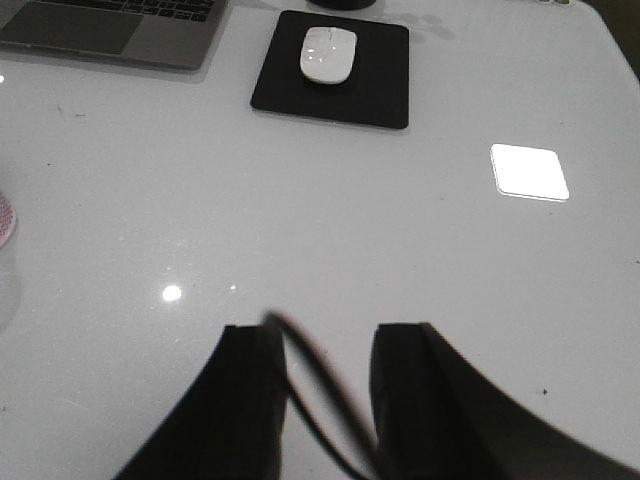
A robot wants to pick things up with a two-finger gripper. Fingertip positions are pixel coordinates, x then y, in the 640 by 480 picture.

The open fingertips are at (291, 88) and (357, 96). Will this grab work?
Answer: No

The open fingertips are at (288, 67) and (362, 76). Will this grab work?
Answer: Yes

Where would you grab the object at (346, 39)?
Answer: [[292, 58], [361, 68]]

